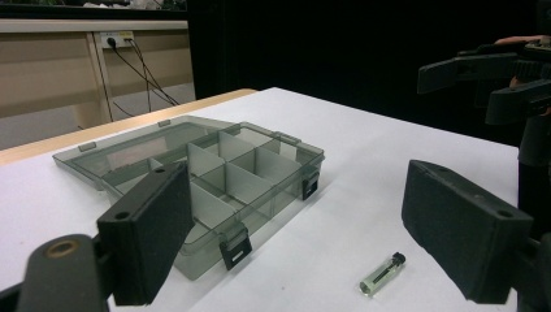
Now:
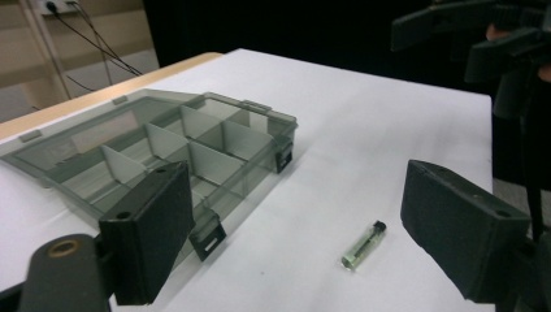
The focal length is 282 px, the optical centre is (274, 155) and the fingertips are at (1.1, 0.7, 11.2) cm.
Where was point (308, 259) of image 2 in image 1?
[327, 280]
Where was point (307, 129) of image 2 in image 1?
[333, 163]
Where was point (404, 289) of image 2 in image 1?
out of view
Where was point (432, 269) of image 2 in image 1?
[448, 302]
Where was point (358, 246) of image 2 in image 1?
[376, 274]
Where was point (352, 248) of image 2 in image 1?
[371, 275]
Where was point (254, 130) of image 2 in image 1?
[284, 157]
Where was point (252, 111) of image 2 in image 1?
[283, 141]
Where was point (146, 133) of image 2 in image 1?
[187, 152]
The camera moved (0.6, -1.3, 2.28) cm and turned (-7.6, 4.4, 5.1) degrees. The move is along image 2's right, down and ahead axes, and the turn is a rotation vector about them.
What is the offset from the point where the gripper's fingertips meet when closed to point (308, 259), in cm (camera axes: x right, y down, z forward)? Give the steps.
Same point in image 1: (327, 280)
Lens distortion: small
Without the rotation = (327, 280) rotated by (7.6, -4.4, -5.1) degrees = (312, 232)
Shift in y = 232 - 259 = -27 px
Pixels from centre = 232 - 155 = 77 px
Depth = (focal length * move down - pixels from centre * move ahead) / shift = (282 * (-1.3) - 77 * 2.28) / (-27) = (-366.6 - 175.56) / (-27) = -542.16 / (-27) = 20.1 cm
Right of the camera = (x - centre x) * depth / focal length = (308 - 274) * 20.1 / 282 = 2.4 cm
Down from the camera = (y - centre y) * depth / focal length = (259 - 155) * 20.1 / 282 = 7.4 cm
Offset = (right, down, depth) - fingertips = (2.4, 7.4, 20.1) - (1.1, 0.7, 11.2) = (1.3, 6.7, 8.9) cm
Would the fingertips close on that exact spot? no
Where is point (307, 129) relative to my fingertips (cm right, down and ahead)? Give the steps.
Same point in image 1: (333, 163)
Lens distortion: small
Without the rotation = (333, 163) rotated by (7.6, -4.4, -5.1) degrees = (310, 121)
Shift in y = 121 - 129 = -8 px, too small to triangulate
Depth: about 36.0 cm
Right of the camera = (x - centre x) * depth / focal length = (307 - 274) * 36.0 / 282 = 4.2 cm
Down from the camera = (y - centre y) * depth / focal length = (129 - 155) * 36.0 / 282 = -3.3 cm
Offset = (right, down, depth) - fingertips = (4.2, -3.3, 36.0) - (1.1, 0.7, 11.2) = (3.1, -4.0, 24.8) cm
Would the fingertips close on that exact spot? no
